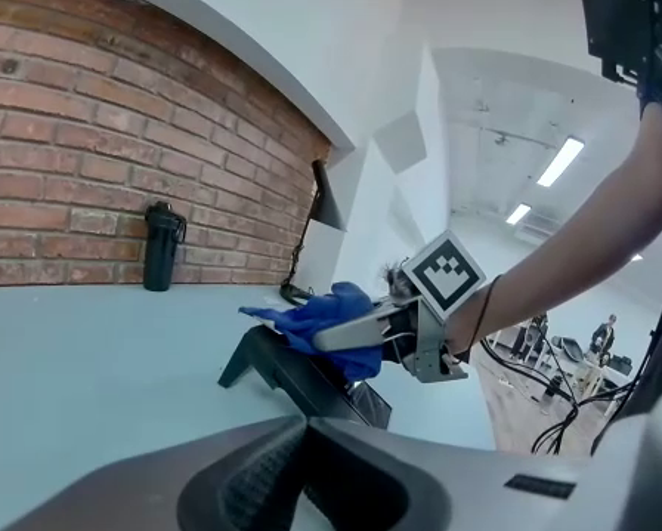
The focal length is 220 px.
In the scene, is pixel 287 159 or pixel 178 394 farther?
pixel 287 159

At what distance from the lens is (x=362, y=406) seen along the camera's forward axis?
8.97 inches

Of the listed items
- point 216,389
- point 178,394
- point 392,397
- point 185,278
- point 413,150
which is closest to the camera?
point 178,394

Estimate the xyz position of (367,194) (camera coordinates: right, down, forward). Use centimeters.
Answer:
(16.6, -32.5, 102.0)

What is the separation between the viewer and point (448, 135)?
3298mm

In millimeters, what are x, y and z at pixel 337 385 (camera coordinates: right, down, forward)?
(10, 135, 230)

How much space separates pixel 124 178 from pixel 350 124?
2.650 ft

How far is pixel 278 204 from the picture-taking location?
83.0 cm

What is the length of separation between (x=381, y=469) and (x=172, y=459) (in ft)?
0.231

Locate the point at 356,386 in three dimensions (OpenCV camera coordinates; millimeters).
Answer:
(35, 150, 253)

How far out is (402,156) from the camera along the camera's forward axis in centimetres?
110.9

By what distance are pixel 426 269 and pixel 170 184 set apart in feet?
1.969

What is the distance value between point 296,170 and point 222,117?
1.176ft

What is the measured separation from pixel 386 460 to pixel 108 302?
0.521 m

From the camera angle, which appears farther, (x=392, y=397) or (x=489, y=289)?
(x=392, y=397)

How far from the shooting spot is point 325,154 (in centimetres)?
100.1

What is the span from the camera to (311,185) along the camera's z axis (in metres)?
0.967

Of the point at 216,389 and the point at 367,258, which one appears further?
the point at 367,258

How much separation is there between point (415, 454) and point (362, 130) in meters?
1.116

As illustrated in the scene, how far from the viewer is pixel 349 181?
3.151 feet

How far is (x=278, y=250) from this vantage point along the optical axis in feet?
2.920

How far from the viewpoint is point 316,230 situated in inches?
39.42

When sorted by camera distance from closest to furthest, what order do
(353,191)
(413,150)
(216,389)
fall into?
(216,389), (353,191), (413,150)
